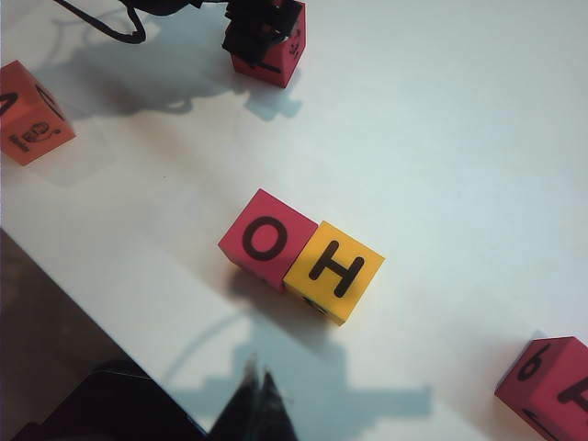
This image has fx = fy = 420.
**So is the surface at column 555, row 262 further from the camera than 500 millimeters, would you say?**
No.

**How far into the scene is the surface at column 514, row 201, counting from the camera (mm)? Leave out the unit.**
345

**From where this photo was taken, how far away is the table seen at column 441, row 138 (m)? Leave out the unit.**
0.364

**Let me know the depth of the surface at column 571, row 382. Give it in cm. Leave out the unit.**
25.4

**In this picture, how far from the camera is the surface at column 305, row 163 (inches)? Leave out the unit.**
14.1

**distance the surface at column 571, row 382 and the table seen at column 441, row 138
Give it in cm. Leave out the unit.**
20.7

